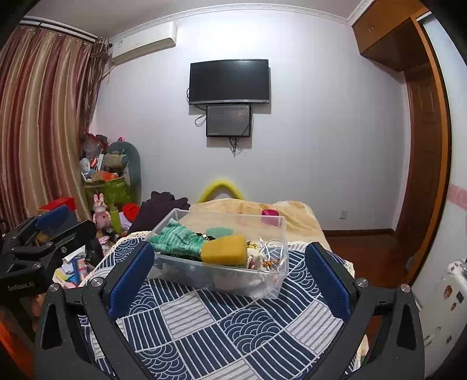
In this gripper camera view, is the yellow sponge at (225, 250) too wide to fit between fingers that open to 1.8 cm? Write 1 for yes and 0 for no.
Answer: 1
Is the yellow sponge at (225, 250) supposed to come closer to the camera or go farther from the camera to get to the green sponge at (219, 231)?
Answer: Farther.
